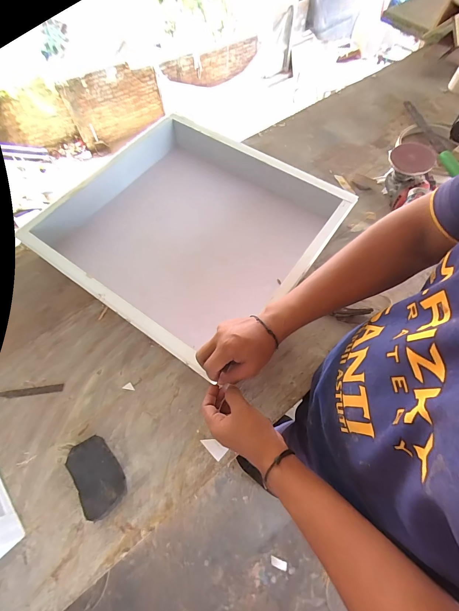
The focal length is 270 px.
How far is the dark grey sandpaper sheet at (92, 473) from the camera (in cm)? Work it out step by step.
Edges: (83, 441), (110, 511)
Physical size ~ 11.6 cm
Size in pixels = sqrt((110 - 83)**2 + (511 - 441)**2) = 75 px
Depth = focal length * physical size / size in pixels = 270 * 11.6 / 75 = 41.8 cm
